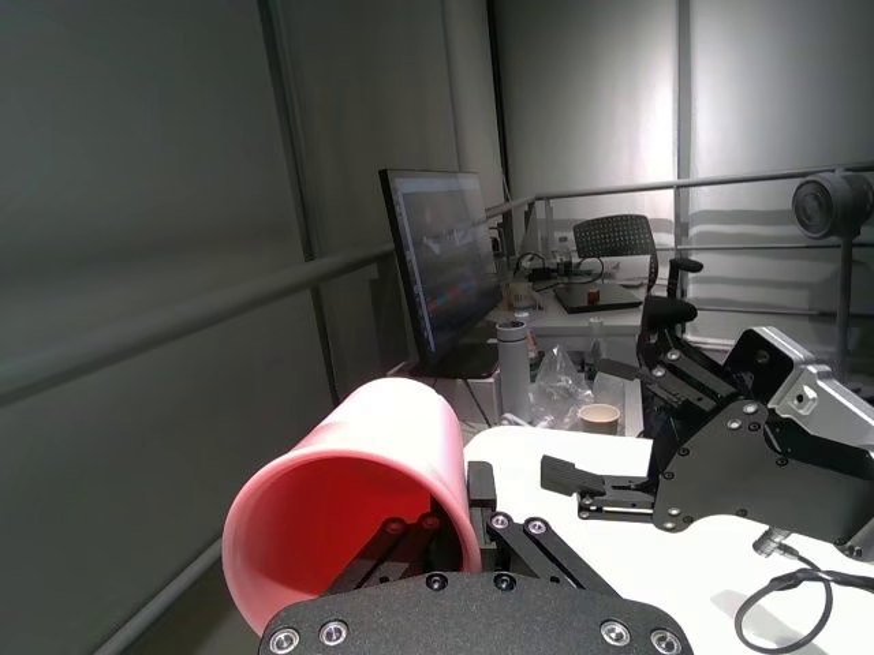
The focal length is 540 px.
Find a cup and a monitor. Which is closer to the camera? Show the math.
Cup: at (598, 416), depth ≈ 99.0 cm
Monitor: at (434, 208), depth ≈ 114.7 cm
Compare the depths: 99.0 < 114.7
Answer: cup
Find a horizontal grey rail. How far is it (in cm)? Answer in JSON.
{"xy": [126, 340], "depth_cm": 61.4}
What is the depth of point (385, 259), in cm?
131.2
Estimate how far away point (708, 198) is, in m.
2.770
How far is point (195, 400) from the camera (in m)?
0.991
